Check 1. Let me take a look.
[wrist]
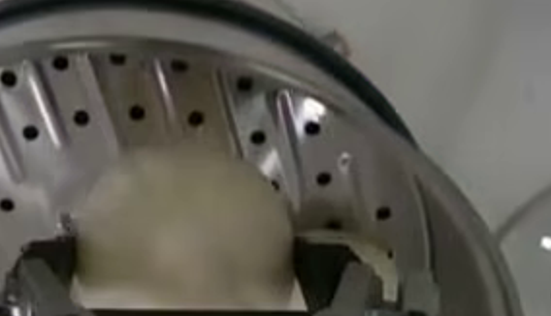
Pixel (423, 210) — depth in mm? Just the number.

298

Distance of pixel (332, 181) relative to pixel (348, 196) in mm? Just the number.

11

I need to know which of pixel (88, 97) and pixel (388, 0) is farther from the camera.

pixel (388, 0)

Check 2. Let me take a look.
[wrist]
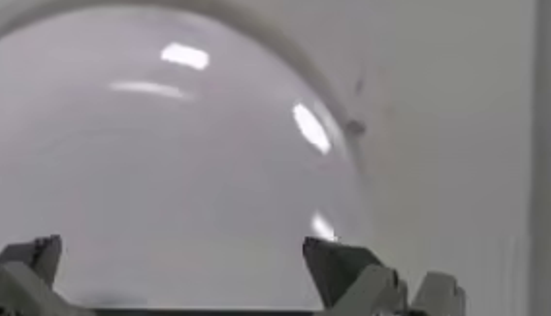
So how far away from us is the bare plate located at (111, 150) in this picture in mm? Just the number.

398

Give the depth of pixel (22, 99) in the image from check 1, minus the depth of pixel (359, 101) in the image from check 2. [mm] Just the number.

-235

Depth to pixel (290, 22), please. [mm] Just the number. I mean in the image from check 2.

457

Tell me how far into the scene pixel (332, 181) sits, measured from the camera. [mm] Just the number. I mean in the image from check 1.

286

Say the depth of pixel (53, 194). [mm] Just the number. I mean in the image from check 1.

266

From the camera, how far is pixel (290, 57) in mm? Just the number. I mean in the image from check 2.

454

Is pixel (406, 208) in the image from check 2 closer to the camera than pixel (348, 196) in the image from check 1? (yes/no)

No

